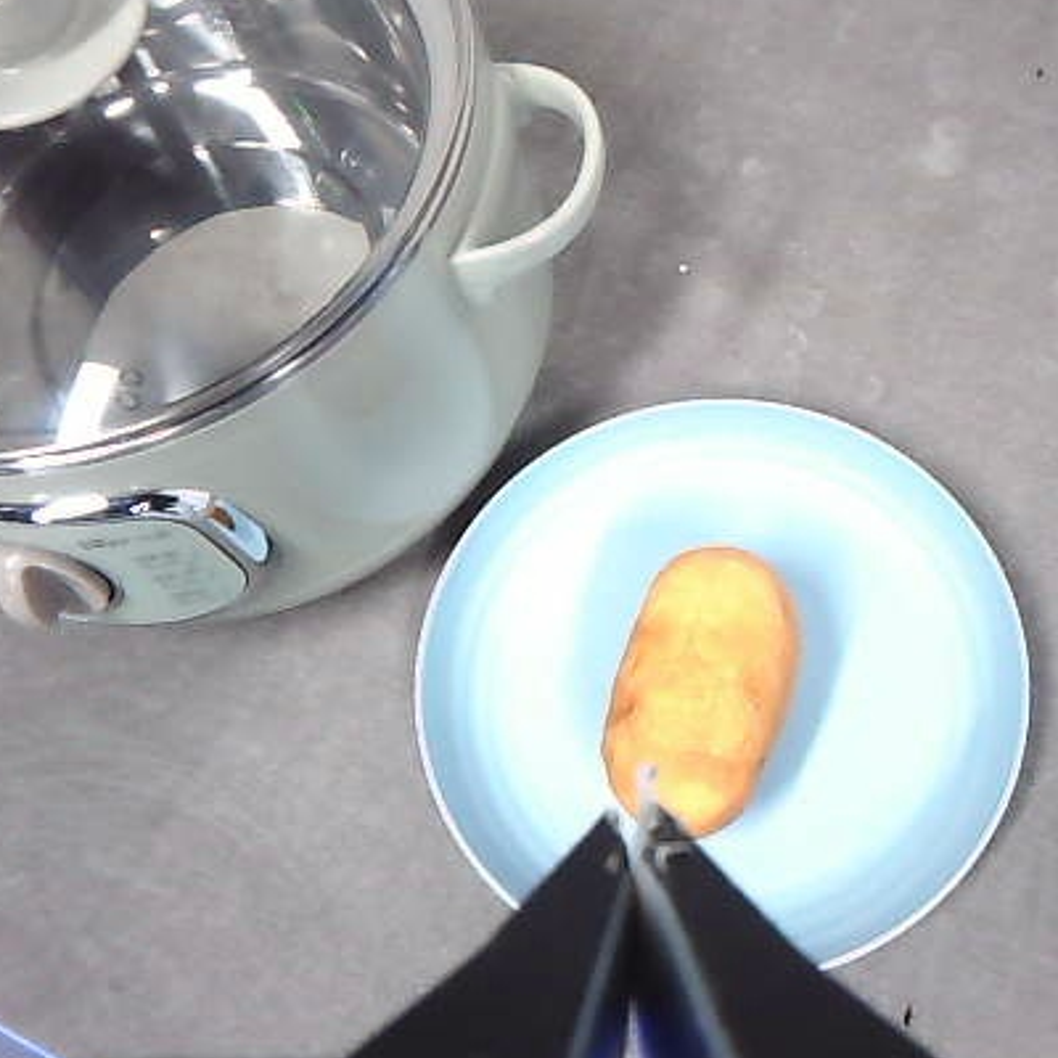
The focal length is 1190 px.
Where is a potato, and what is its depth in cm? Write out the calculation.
Pixel: (702, 678)
Edges: (622, 660), (785, 714)
Span in pixels = √((785 - 622)² + (714 - 660)²) = 172 px
True span ≈ 5.3 cm
Distance = focal length · true span / span in pixels = 1190 · 5.3 / 172 = 36.7 cm
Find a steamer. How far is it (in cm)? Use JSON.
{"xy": [170, 273], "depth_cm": 47.2}
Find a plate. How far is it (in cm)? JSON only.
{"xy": [908, 617], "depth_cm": 41.2}
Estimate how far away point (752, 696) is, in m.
0.357
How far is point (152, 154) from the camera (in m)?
0.458
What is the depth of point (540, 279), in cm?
39.7
